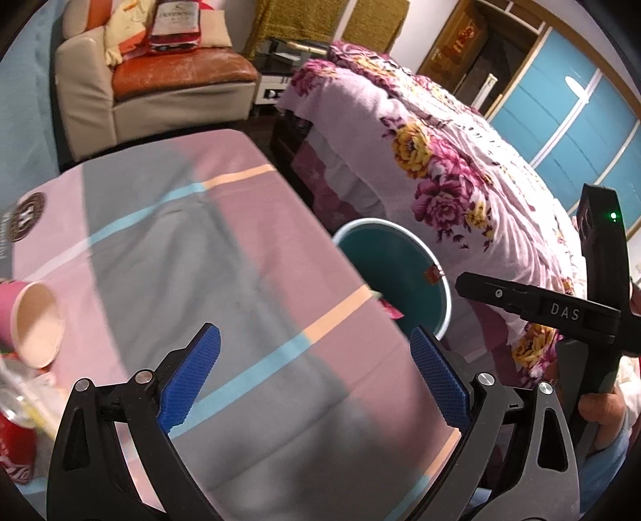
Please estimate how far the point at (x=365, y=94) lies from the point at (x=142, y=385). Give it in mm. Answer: About 669 mm
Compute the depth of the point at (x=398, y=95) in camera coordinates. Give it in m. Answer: About 0.537 m
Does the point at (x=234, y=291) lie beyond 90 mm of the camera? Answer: Yes
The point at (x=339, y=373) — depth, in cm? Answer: About 20.7 cm
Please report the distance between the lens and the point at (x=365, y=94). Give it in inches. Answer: About 20.0 in
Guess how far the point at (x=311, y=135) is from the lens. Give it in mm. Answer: About 661 mm
